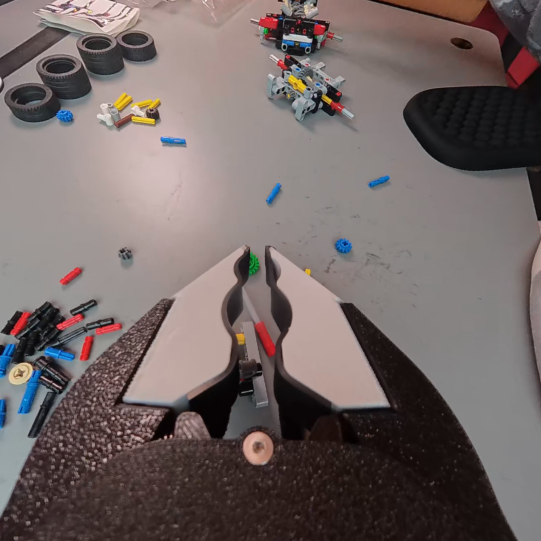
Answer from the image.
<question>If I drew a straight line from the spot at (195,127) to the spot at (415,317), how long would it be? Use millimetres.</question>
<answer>roughly 282 millimetres</answer>
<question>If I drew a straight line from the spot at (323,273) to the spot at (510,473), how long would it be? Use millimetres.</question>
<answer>roughly 171 millimetres</answer>
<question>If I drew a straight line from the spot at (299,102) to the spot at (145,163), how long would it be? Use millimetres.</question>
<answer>roughly 177 millimetres</answer>
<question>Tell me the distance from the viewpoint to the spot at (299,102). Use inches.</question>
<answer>roughly 11.6 inches</answer>
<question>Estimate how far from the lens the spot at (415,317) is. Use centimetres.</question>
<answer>roughly 21.2 centimetres</answer>
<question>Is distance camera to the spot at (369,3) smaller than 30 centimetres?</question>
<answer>no</answer>
